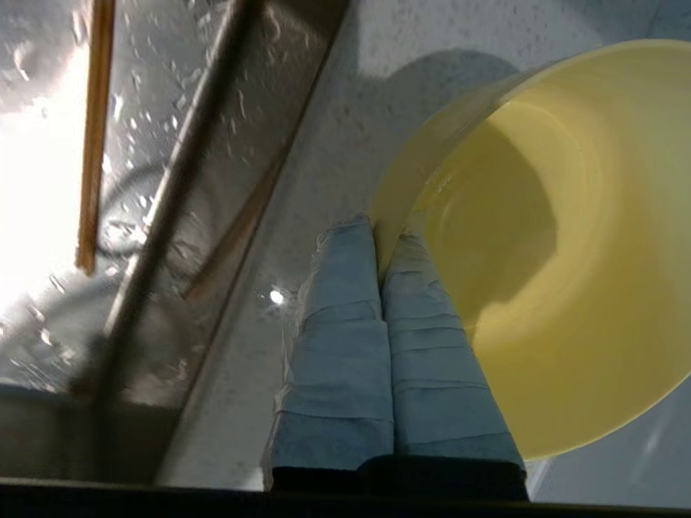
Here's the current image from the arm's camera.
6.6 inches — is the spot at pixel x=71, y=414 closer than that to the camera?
No

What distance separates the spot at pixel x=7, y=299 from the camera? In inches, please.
About 13.8 inches

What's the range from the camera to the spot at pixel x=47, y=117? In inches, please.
About 13.1 inches

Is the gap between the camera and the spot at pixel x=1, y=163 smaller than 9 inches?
No

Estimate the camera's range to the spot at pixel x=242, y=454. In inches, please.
About 8.9 inches

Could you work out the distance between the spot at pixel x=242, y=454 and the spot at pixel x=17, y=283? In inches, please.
About 9.9 inches

